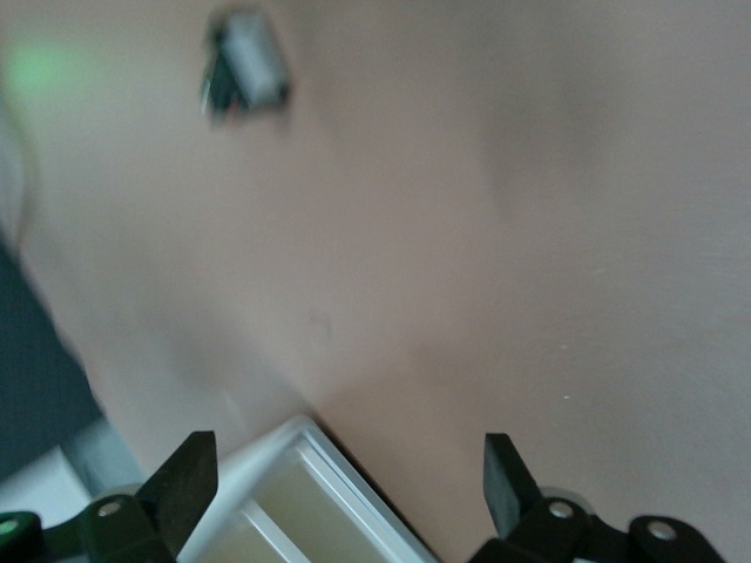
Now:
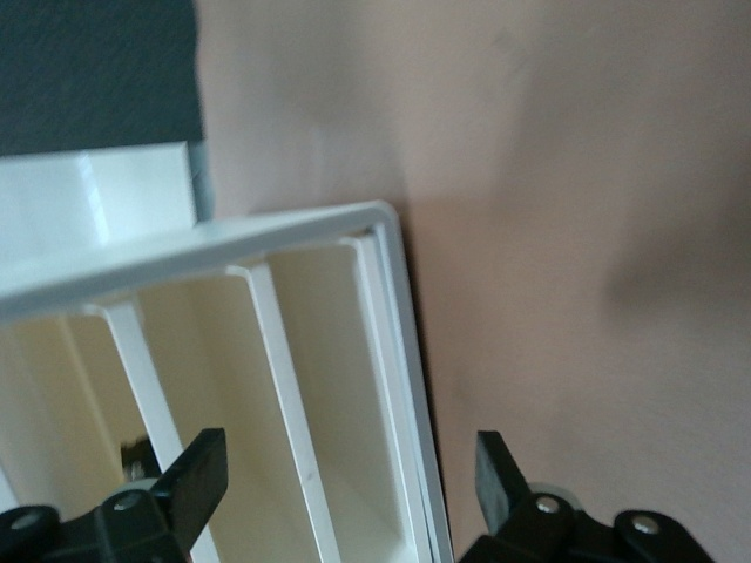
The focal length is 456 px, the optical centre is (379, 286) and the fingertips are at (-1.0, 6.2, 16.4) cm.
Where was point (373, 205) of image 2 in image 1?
[294, 420]
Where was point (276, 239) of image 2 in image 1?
[251, 481]
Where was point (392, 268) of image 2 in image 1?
[327, 452]
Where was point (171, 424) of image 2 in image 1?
out of view
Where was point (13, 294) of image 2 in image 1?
out of view
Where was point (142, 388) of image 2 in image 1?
out of view
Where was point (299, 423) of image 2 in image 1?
out of view
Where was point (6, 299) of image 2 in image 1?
out of view
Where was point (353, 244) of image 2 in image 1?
[295, 451]
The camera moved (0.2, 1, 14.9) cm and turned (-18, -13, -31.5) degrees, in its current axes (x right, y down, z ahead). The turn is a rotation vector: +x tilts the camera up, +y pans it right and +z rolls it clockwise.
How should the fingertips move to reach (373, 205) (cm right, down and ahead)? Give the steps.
Same point in image 1: (294, 420)
Lens distortion: small
Corrected for the turn = (294, 420) rotated by (18, 13, 31.5) degrees = (379, 245)
Parallax in y = 245 - 205 = 40 px
Pixels from centre = 245 - 286 = -41 px
Depth = (focal length × move down - pixels from centre × move ahead) / parallax = (456 × 1 - (-41) × 14.9) / 40 = (456 - (-610.9)) / 40 = 1066.9 / 40 = 26.7 cm
Right of the camera = (x - centre x) × depth / focal length = (373 - 379) × 26.7 / 456 = -0.4 cm
Down from the camera = (y - centre y) × depth / focal length = (205 - 286) × 26.7 / 456 = -4.7 cm
From the fingertips = (right, down, depth) - fingertips = (-0.4, -4.7, 26.7) - (-1.0, 6.2, 16.4) = (0.6, -10.9, 10.3) cm
If I closed now, would that point be between the fingertips? no
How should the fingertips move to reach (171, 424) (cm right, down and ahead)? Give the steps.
Same point in image 1: out of view, so can't triangulate
Depth by eye ≈ 22.4 cm
Right of the camera = (x - centre x) × depth / focal length = (171 - 379) × 22.4 / 456 = -10.2 cm
Down from the camera = (y - centre y) × depth / focal length = (424 - 286) × 22.4 / 456 = 6.8 cm
From the fingertips = (right, down, depth) - fingertips = (-10.2, 6.8, 22.4) - (-1.0, 6.2, 16.4) = (-9.2, 0.6, 6.0) cm
If I closed now, would that point be between the fingertips? no
